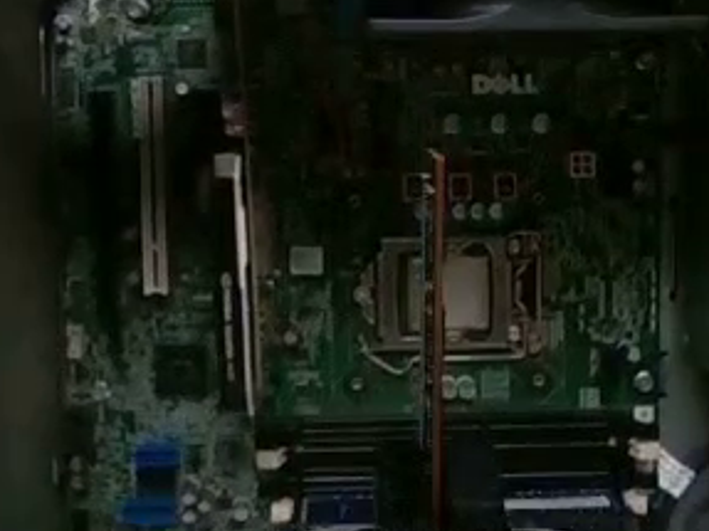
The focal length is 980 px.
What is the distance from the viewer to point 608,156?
395 millimetres

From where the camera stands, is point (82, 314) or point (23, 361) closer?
point (23, 361)

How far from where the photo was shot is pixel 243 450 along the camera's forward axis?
1.345 ft

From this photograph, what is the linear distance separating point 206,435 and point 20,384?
88mm

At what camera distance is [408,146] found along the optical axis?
15.47 inches

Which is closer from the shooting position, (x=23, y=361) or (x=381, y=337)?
(x=23, y=361)

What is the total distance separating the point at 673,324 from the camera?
413 mm

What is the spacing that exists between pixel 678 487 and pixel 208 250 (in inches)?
8.63

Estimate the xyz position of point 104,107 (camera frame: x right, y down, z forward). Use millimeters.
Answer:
(-100, -63, 386)

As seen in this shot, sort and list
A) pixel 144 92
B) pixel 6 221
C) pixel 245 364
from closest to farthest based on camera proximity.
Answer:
pixel 6 221 → pixel 245 364 → pixel 144 92

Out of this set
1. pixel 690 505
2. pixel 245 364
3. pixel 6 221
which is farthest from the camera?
pixel 690 505

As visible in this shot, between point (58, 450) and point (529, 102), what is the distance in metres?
0.234

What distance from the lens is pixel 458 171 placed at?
15.34 inches

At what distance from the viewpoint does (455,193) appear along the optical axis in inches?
15.34

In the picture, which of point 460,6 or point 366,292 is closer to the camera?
point 460,6

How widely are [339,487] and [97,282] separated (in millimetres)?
128

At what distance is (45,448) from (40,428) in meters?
0.010

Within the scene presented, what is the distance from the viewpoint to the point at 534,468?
0.404m

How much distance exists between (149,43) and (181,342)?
4.80 inches

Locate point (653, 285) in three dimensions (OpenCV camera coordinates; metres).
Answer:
(0.123, 0.008, 0.402)

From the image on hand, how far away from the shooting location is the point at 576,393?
40.9 centimetres

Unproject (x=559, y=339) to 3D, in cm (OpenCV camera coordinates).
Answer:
(8.4, 3.0, 40.5)

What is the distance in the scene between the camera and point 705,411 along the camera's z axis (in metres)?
0.418
